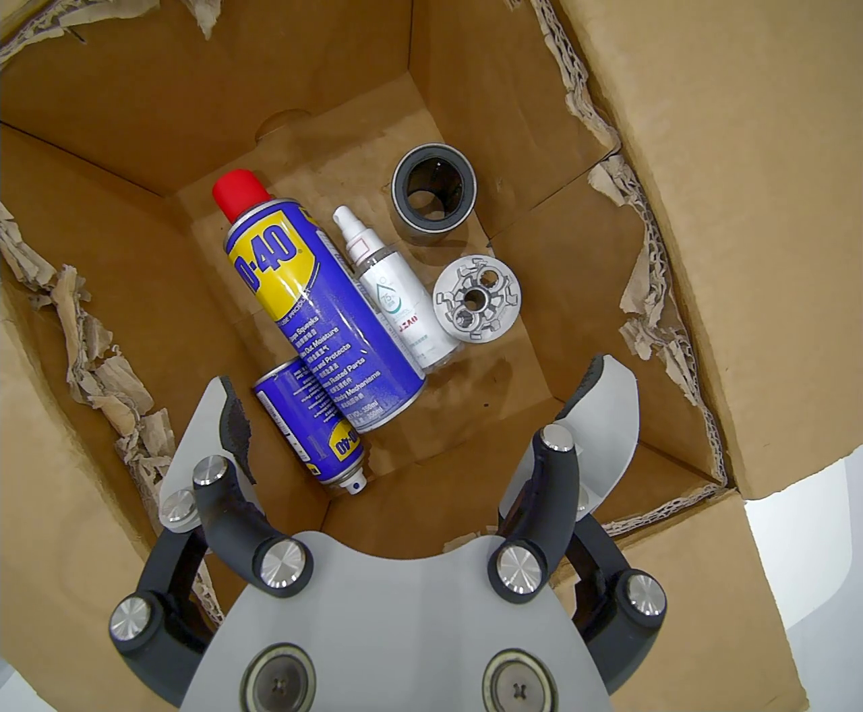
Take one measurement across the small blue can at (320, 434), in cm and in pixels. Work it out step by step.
Actual span ≈ 11.4 cm
Edge pixels: (271, 370), (362, 489)
Apparent span = sqrt((362 - 271)^2 + (489 - 370)^2) = 150 px
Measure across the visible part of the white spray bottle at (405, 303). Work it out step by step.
Actual span ≈ 13.8 cm
Edge pixels: (337, 208), (447, 360)
Apparent span = sqrt((447 - 337)^2 + (360 - 208)^2) = 188 px
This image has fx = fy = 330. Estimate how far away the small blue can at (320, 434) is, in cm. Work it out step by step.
Distance = focal length * actual span / apparent span = 330 * 11.4 / 150 = 25.1 cm
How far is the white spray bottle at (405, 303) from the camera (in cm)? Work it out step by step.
Distance = focal length * actual span / apparent span = 330 * 13.8 / 188 = 24.2 cm
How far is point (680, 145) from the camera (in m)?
0.10
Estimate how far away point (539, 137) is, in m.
0.14
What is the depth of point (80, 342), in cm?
13.4
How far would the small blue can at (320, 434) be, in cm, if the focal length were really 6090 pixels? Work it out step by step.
Distance = focal length * actual span / apparent span = 6090 * 11.4 / 150 = 462.8 cm
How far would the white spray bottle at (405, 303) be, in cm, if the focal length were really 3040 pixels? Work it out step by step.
Distance = focal length * actual span / apparent span = 3040 * 13.8 / 188 = 223.1 cm
